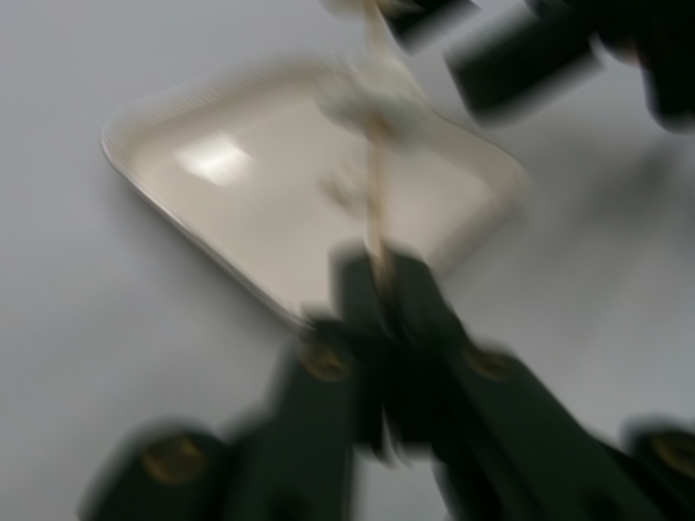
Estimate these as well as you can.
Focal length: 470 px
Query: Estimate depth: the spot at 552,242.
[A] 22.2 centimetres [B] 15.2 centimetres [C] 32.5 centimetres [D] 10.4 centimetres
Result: A
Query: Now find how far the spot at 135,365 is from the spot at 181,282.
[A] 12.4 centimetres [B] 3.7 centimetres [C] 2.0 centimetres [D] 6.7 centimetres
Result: B
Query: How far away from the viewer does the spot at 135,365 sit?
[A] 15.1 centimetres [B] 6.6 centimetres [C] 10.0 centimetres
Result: A
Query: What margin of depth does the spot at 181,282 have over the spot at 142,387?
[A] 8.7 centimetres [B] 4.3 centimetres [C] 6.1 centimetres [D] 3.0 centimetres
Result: D
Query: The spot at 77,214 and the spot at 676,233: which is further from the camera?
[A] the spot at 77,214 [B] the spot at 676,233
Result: B
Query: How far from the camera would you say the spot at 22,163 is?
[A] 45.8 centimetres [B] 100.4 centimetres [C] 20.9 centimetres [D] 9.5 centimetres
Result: C
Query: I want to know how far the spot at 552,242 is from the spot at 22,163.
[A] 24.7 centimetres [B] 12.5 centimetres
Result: A
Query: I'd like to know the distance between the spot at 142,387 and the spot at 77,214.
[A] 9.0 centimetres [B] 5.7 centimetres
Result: A
